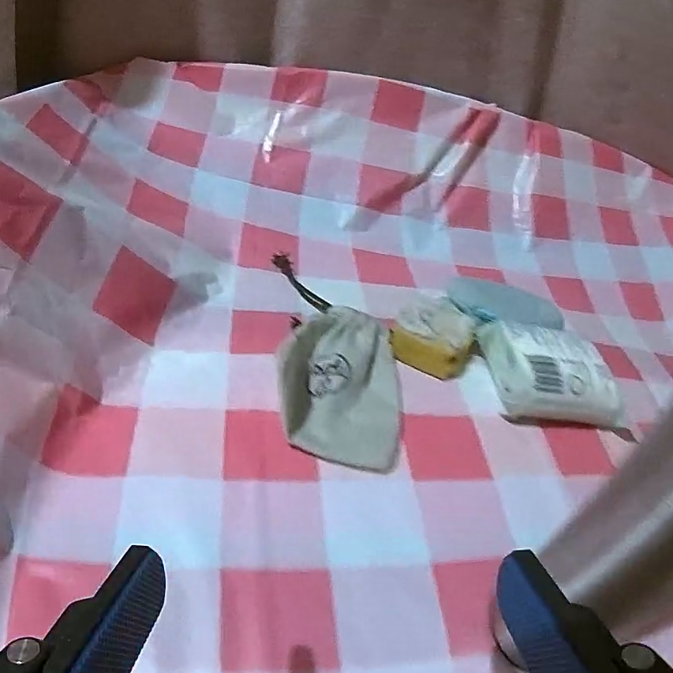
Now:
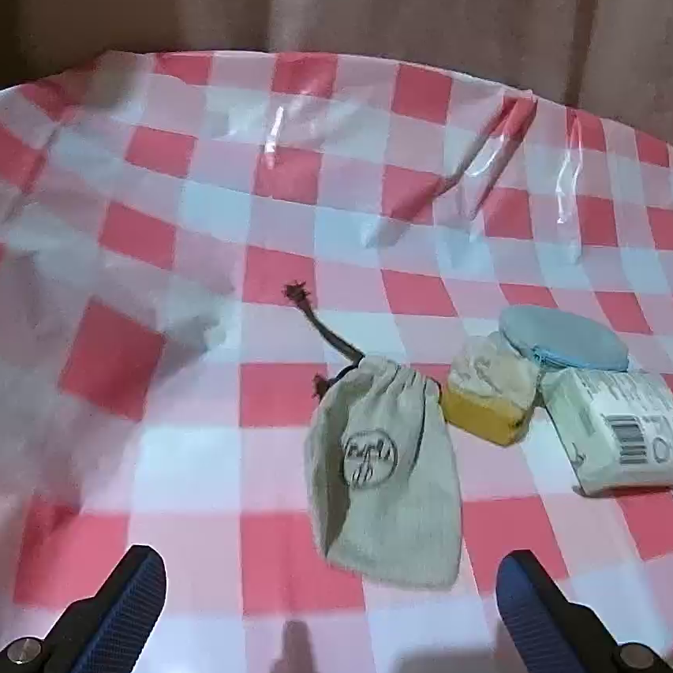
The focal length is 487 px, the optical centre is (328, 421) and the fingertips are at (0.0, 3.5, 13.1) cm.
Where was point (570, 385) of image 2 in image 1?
[499, 333]
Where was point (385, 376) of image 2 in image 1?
[346, 318]
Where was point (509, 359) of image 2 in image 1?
[450, 314]
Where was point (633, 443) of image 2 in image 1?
[548, 375]
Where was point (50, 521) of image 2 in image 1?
[77, 407]
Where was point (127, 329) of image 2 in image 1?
[147, 272]
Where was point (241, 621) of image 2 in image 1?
[221, 483]
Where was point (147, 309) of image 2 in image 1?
[163, 261]
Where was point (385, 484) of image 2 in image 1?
[340, 393]
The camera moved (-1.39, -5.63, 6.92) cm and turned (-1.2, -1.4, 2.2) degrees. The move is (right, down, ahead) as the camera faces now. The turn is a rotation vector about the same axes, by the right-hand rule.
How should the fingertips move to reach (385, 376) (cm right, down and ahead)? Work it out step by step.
Match in image 1: (346, 318)
Lens distortion: small
With the camera's turn undone = (346, 318) rotated by (1.2, 1.4, -2.2) degrees = (354, 306)
Shift in y = 306 − 376 = -70 px
Pixels from centre = 306 − 421 = -115 px
Depth = (focal length × move down − pixels from centre × move ahead) / shift = (487 × (-5.63) − (-115) × 6.92) / (-70) = (-2741.81 − (-795.8)) / (-70) = -1946.01 / (-70) = 27.8 cm
Right of the camera = (x − centre x) × depth / focal length = (385 − 328) × 27.8 / 487 = 3.3 cm
Down from the camera = (y − centre y) × depth / focal length = (376 − 421) × 27.8 / 487 = -2.6 cm
From the fingertips = (right, down, depth) − fingertips = (3.3, -2.6, 27.8) − (0.0, 3.5, 13.1) = (3.3, -6.1, 14.7) cm
Between the fingers? no
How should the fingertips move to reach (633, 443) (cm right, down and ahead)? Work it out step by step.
Match in image 1: (548, 375)
Lens distortion: too large to triangulate
Estimated depth ≈ 23.5 cm
Right of the camera ≈ 17.2 cm
Down from the camera ≈ 1.2 cm
From the fingertips = (right, down, depth) − fingertips = (17.2, 1.2, 23.5) − (0.0, 3.5, 13.1) = (17.2, -2.3, 10.4) cm
Between the fingers? no
